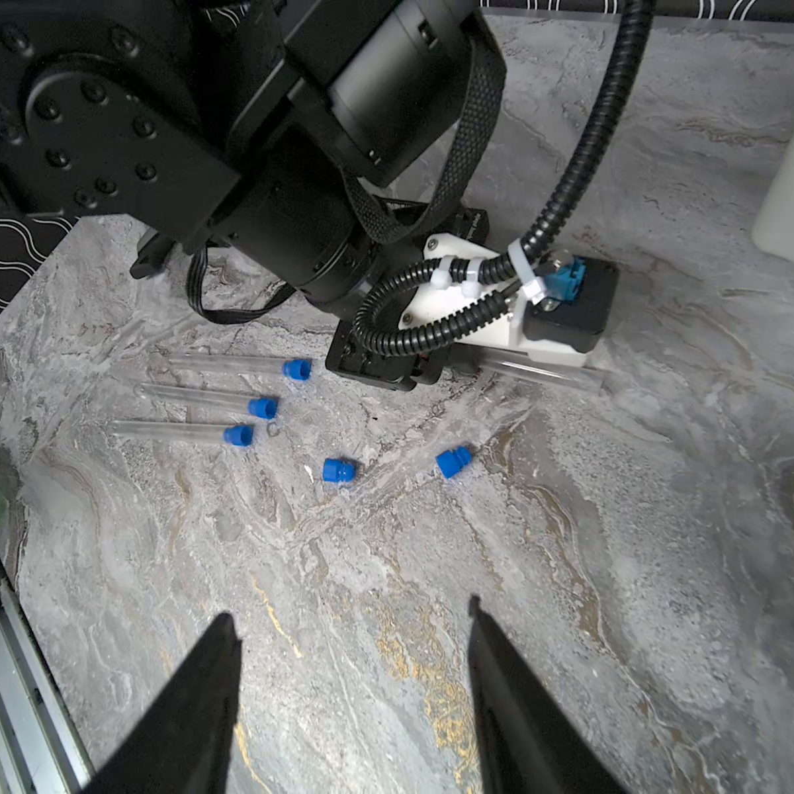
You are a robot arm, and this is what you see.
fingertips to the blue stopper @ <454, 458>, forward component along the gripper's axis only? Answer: 17.9 cm
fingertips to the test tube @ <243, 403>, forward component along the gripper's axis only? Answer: 27.5 cm
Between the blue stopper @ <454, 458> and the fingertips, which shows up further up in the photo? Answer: the blue stopper @ <454, 458>
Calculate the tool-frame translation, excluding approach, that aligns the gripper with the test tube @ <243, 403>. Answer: 10.2 cm to the left, 9.4 cm down
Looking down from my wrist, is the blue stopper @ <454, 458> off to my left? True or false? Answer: false
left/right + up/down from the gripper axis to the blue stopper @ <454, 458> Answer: 6.1 cm to the right, 8.0 cm down
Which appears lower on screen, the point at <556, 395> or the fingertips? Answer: the fingertips
